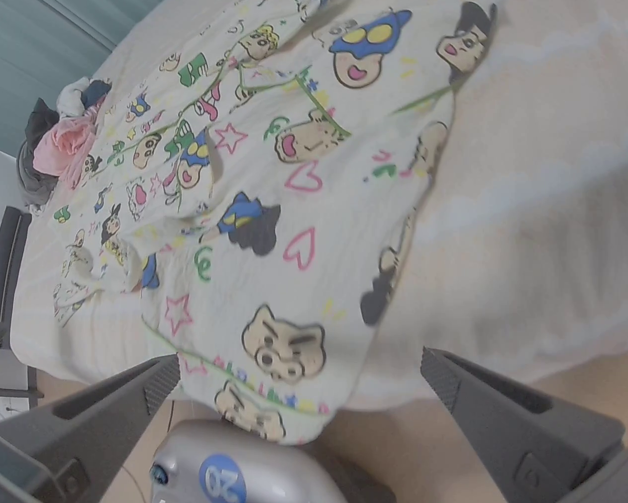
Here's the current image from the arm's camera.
Operator: the depth at the surface at x=80, y=336? Measure in centimetres. Round it.
Robot: Roughly 26 centimetres.
Operator: How much distance lies between the surface at x=177, y=77 and the surface at x=411, y=75, point to point? Measure in centimetres. Round it.
Robot: Looks like 31 centimetres.
Operator: Which one is more distant from the lens: the surface at x=177, y=77 or the surface at x=493, y=183?
Robot: The surface at x=177, y=77 is further away.
Operator: Can you tell how far the surface at x=112, y=350 is from the camera? Measure in centimetres. Round it.
Robot: 22 centimetres.
Operator: Say how far the surface at x=112, y=350 is from the surface at x=493, y=183. Measure in centimetres. Round it.
Robot: I get 35 centimetres.
Operator: How long would a straight line from the surface at x=513, y=167 to the surface at x=437, y=360 be? Measure in centimetres. Round it.
Robot: Around 9 centimetres, point to point.
Operator: Ranking the surface at x=437, y=360 and the surface at x=411, y=75 by distance from the camera, which comes out farther?
Robot: The surface at x=411, y=75 is further away.
Operator: Could you estimate how far the surface at x=513, y=167 is from the camera? Measure in centimetres. Round it.
Robot: The camera is 10 centimetres from the surface at x=513, y=167.
